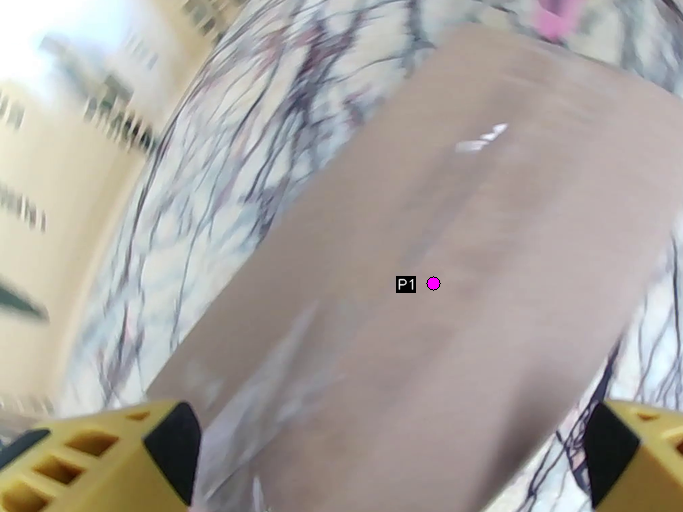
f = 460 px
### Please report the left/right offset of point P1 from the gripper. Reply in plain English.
2.0 cm right or so.

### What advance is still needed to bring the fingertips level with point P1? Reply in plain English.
5.5 cm forward.

